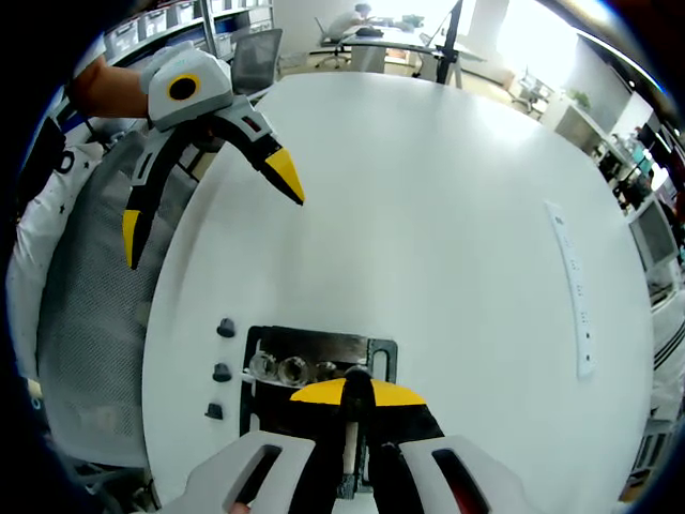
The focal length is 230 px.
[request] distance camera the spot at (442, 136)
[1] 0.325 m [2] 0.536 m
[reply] [1] 0.325 m
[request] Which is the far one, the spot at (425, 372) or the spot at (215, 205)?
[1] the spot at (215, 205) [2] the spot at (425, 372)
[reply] [1] the spot at (215, 205)
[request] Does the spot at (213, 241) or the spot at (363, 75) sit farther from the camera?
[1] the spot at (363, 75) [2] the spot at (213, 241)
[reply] [1] the spot at (363, 75)
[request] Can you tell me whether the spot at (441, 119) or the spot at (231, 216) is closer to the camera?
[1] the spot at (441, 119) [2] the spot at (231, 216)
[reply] [2] the spot at (231, 216)
